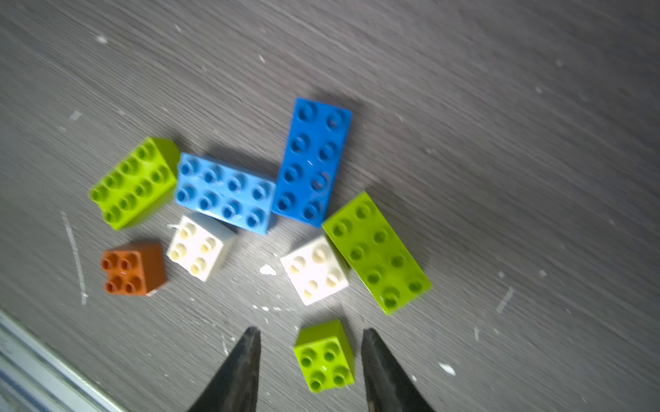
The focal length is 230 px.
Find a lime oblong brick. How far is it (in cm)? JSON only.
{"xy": [376, 253], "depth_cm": 12.6}
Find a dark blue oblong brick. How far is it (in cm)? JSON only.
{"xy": [312, 162], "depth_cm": 12.8}
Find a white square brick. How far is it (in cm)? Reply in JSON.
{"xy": [314, 269], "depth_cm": 13.8}
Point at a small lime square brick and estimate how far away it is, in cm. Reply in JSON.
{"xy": [325, 359], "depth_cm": 14.2}
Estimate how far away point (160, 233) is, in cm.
17.8
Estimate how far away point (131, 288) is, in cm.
16.6
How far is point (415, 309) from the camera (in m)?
0.149
